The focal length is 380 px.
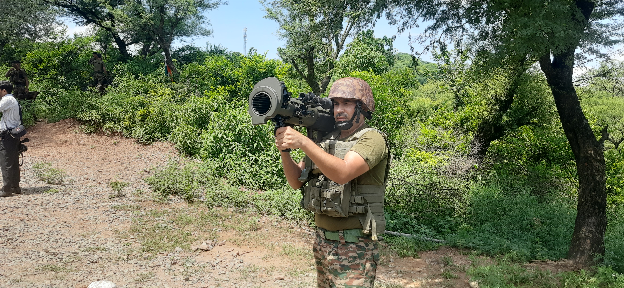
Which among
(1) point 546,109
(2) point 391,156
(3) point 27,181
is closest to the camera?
(2) point 391,156

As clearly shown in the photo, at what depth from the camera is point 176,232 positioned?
5.08 metres

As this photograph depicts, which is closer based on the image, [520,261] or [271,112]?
[271,112]

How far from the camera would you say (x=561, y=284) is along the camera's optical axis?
164 inches

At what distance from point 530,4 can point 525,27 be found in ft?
0.81

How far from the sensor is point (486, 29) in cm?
548

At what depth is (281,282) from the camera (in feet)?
13.1

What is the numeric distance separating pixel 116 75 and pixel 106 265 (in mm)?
12578

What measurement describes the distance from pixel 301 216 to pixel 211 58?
10.7 metres

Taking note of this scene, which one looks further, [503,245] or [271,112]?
[503,245]

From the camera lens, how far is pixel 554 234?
5.79 meters

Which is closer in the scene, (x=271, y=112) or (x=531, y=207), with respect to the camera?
(x=271, y=112)

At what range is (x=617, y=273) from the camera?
4004 mm

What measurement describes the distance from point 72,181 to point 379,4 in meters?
6.30

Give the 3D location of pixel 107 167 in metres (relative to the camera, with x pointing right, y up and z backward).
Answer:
(-4.51, -0.53, -8.34)

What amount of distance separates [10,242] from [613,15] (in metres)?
7.94

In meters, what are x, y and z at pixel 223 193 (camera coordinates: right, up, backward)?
(-1.53, -0.86, -6.51)

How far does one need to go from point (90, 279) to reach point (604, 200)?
5921mm

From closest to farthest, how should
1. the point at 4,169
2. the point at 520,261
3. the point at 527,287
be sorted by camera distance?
the point at 527,287 → the point at 520,261 → the point at 4,169

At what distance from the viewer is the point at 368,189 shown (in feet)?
7.18

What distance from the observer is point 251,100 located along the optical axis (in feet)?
6.91

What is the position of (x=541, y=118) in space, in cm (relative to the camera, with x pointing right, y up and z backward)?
(561, 63, -923)

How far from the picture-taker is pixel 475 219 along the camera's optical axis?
640 cm
